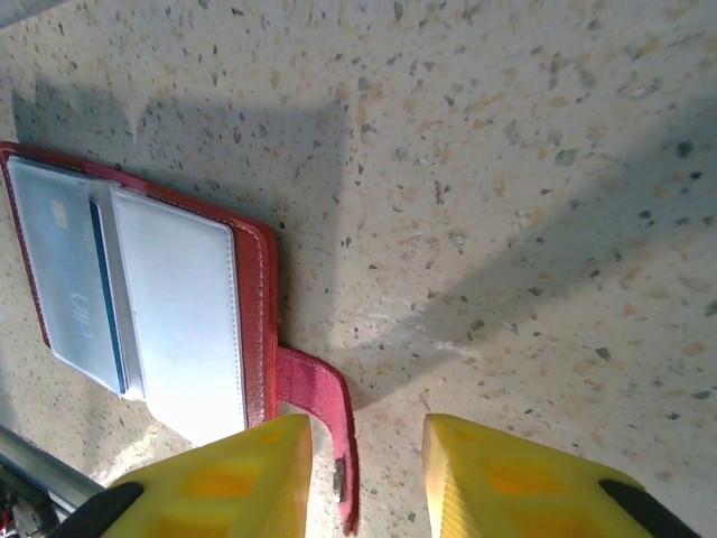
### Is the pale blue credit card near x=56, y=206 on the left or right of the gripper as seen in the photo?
Left

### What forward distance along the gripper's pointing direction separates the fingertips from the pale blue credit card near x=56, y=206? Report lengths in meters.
0.083 meters

